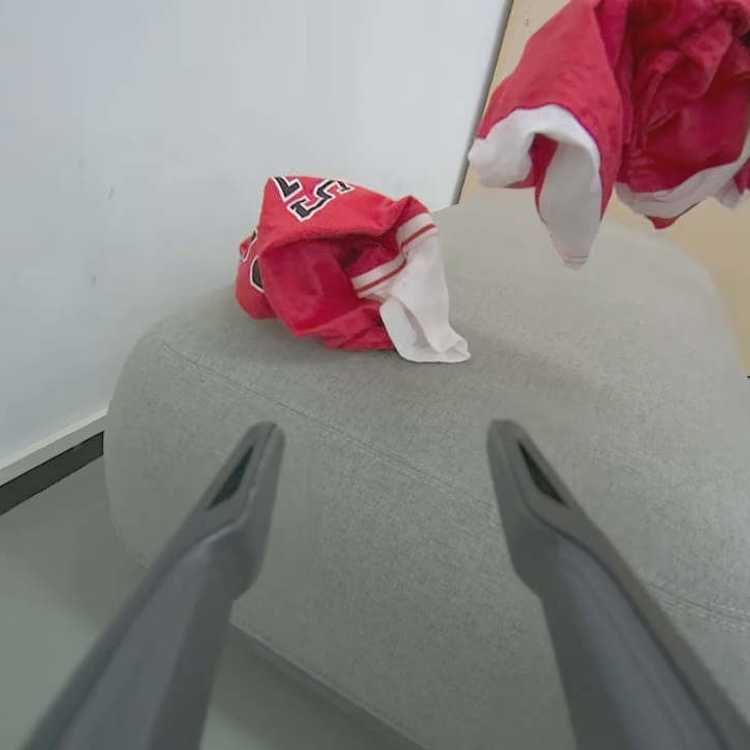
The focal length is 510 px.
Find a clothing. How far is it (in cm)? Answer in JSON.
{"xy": [343, 274], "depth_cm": 38.4}
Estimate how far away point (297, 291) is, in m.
0.35
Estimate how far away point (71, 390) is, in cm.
62.5
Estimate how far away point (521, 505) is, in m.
0.09
